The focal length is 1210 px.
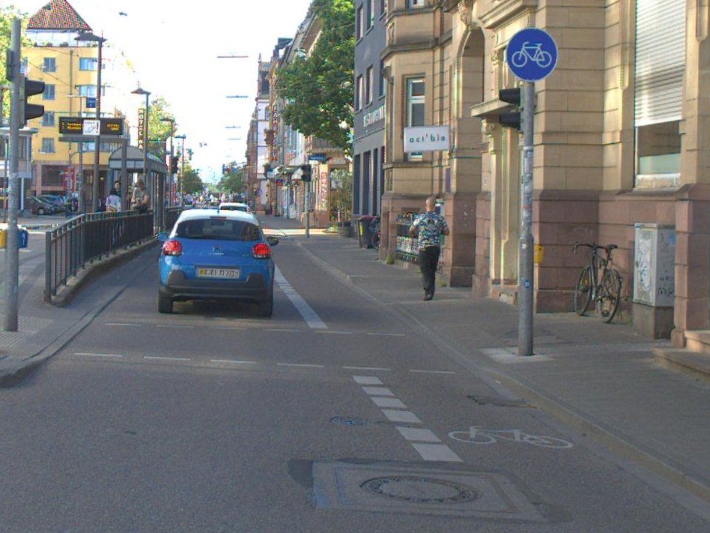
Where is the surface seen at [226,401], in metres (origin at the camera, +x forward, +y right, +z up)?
(8.67, -0.92, -0.92)

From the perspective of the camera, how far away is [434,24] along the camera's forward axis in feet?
104

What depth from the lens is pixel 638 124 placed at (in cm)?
1790

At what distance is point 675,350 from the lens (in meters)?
12.3

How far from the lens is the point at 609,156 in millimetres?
18671

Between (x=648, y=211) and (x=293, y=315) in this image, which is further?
(x=293, y=315)

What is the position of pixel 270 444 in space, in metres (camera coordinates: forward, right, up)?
(7.07, -0.49, -0.98)

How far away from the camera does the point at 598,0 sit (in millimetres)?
18611

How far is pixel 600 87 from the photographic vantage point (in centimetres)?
1866

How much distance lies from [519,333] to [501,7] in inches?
279

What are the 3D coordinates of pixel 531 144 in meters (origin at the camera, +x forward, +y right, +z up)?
(19.18, 2.73, 1.82)

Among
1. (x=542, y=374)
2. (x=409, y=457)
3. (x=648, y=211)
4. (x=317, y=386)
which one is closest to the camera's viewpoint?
(x=409, y=457)

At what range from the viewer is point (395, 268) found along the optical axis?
30.1 metres

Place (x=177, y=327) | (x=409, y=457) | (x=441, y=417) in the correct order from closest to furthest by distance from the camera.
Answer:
1. (x=409, y=457)
2. (x=441, y=417)
3. (x=177, y=327)

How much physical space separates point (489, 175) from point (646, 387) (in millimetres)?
12790

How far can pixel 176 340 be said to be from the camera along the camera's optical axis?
13.0 metres

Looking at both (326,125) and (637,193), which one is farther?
(326,125)

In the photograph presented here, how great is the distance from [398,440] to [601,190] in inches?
461

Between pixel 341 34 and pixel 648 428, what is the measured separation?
5472cm

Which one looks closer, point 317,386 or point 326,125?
point 317,386

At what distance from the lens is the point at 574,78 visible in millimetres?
18611

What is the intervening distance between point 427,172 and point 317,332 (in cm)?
1784

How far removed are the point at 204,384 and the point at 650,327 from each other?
7334 millimetres
